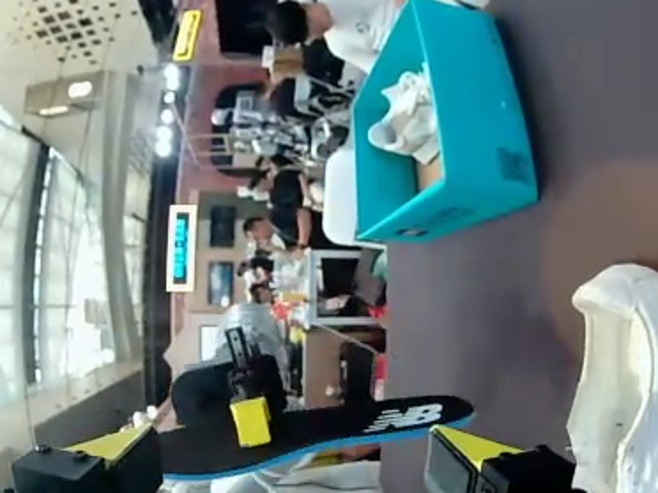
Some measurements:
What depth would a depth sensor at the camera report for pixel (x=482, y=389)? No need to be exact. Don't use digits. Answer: fifty-one centimetres
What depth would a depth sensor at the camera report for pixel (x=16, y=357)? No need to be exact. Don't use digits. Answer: four hundred twenty-five centimetres
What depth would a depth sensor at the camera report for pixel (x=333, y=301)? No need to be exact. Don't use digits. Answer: two hundred ninety-three centimetres
